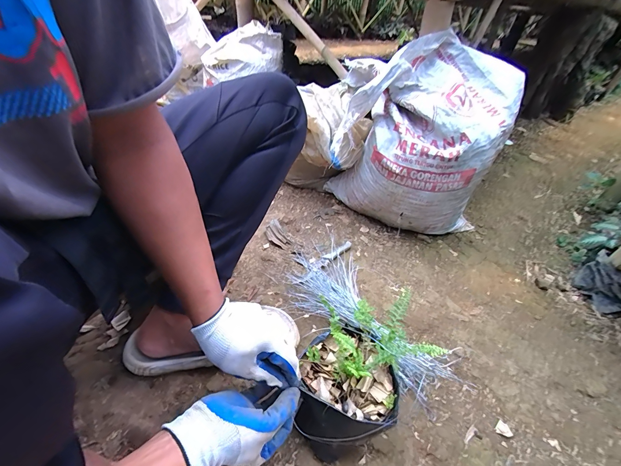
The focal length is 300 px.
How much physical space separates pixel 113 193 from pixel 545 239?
3.496 ft

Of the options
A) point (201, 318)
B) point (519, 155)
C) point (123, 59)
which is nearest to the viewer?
point (123, 59)

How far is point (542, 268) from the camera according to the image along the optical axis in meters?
0.79

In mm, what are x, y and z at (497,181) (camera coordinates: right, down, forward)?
(679, -186, 1073)

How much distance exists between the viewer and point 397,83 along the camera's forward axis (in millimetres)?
685

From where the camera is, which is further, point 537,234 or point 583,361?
point 537,234

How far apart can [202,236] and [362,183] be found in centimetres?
54.9

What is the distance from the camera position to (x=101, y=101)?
238 millimetres

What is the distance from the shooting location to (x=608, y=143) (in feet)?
4.56

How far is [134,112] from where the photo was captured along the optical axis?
0.957 ft

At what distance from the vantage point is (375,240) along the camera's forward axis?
823mm

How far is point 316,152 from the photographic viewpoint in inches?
31.73

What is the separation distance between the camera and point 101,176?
30.4 centimetres

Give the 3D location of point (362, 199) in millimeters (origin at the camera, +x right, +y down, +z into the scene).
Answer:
(147, -95, 833)

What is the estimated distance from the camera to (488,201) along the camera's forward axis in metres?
0.99

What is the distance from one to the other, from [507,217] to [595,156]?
0.76 metres

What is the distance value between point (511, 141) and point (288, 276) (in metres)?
1.27

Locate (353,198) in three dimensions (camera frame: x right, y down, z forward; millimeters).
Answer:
(126, -100, 866)

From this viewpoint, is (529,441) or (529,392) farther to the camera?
(529,392)

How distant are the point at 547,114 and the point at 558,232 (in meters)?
0.84

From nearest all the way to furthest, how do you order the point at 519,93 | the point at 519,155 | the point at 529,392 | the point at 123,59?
the point at 123,59 → the point at 529,392 → the point at 519,93 → the point at 519,155

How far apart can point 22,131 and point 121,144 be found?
0.09m

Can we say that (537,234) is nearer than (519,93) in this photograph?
No
